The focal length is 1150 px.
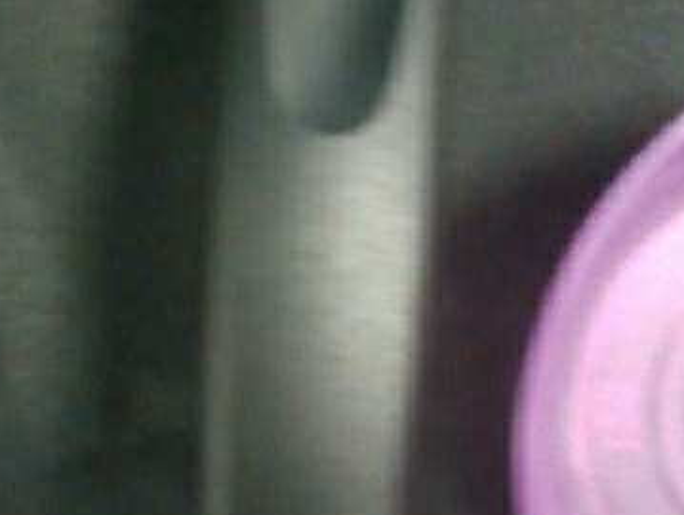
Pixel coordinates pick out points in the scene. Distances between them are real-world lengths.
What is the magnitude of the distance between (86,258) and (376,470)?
0.250 feet

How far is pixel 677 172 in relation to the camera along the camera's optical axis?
0.621ft

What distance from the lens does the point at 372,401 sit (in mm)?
148

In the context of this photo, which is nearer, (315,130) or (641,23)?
(315,130)

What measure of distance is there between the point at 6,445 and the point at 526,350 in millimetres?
92

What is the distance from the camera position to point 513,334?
0.663 ft

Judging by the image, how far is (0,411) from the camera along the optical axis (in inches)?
7.82

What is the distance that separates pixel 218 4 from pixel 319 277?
0.04 meters

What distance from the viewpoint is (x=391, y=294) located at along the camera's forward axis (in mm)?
148

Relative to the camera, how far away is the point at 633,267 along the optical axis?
0.20m

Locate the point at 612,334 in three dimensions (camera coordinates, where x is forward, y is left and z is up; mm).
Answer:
(202, -46, -13)

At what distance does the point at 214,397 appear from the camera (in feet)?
0.48

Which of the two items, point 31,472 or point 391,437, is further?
point 31,472

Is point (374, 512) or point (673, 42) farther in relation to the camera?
point (673, 42)

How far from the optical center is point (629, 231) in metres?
0.20

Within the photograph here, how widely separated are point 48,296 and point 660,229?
106 millimetres

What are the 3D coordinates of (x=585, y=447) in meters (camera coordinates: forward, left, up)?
(0.201, -0.042, -0.032)

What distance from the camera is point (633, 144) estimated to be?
0.20 metres

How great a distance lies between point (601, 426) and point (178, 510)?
74 millimetres

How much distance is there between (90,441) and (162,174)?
0.158 feet

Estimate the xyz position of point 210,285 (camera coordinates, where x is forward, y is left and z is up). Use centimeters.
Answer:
(14.9, 1.7, -0.4)
